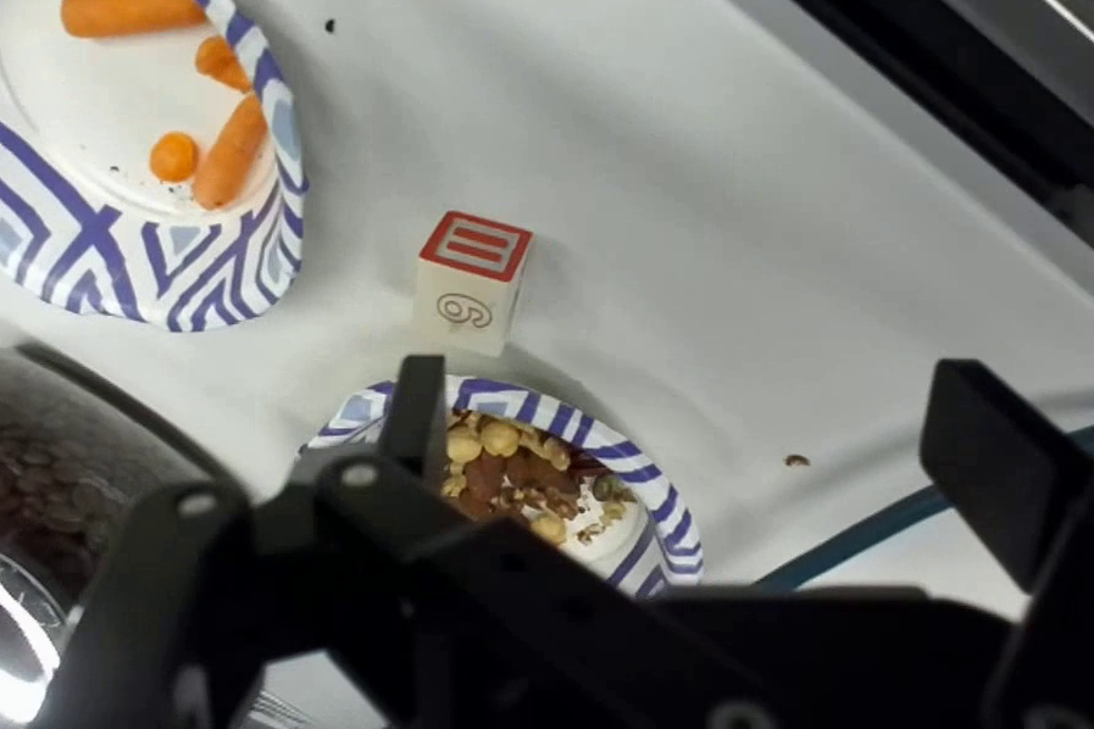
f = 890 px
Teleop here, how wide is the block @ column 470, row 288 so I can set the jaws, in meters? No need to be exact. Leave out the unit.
0.03
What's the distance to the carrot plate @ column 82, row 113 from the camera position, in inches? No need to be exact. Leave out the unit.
12
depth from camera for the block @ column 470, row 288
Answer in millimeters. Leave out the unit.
268
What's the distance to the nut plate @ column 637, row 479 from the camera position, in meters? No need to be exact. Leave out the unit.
0.29
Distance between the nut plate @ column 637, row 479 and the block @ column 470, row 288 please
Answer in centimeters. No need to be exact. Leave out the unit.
8
